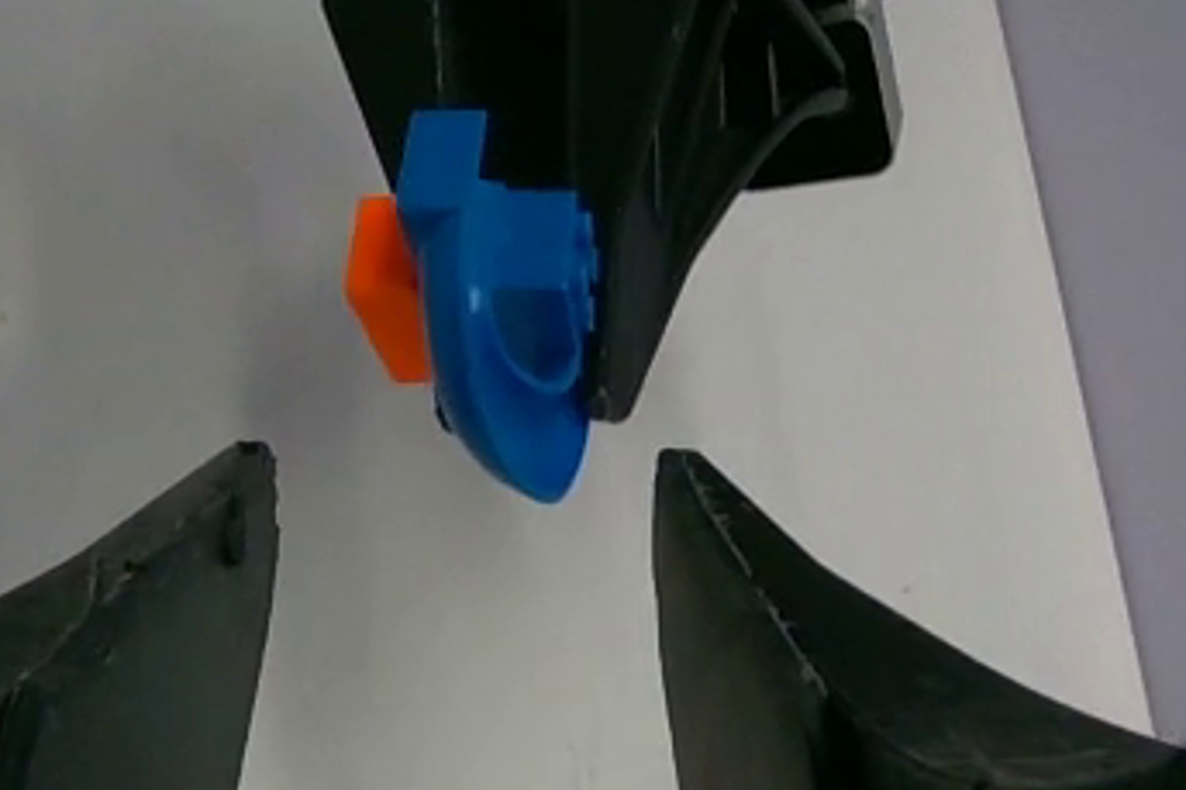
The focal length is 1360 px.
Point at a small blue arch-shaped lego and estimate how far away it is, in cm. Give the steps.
Position in the image: (505, 257)
Endpoints: (473, 111), (554, 500)
Size in the image = sqrt((554 - 473)^2 + (500 - 111)^2) = 397 px
True size: about 5.2 cm
Depth = focal length * true size / size in the image = 1360 * 5.2 / 397 = 17.8 cm
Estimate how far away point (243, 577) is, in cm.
13.1
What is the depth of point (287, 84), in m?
0.427
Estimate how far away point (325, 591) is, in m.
0.385
